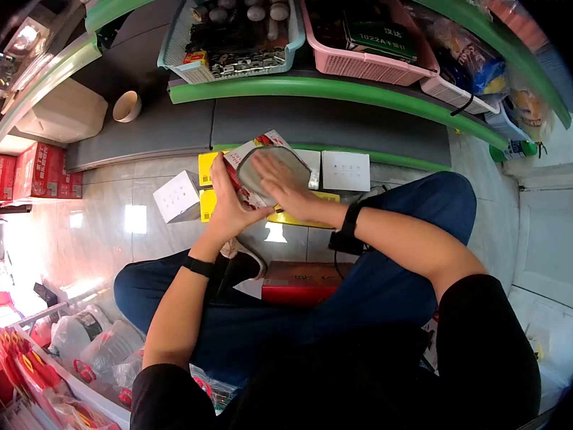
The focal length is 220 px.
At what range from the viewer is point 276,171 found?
0.47m

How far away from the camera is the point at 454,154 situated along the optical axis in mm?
867

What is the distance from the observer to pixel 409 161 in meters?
0.83

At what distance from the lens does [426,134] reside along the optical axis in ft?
2.48

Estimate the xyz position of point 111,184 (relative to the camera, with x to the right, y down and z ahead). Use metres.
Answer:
(-0.924, -0.181, 0.892)

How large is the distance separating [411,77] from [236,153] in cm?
39.4

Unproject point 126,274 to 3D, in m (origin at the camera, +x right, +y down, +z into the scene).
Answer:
(-0.333, 0.120, 0.360)

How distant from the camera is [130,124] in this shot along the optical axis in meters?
0.73

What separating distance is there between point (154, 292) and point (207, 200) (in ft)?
1.07

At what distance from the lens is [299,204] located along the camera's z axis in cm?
41.3

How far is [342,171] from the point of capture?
630mm

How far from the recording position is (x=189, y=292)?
332 millimetres

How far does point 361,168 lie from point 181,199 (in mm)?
557

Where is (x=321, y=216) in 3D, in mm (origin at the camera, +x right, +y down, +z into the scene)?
(65, 2, 400)

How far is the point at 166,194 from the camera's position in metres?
0.63
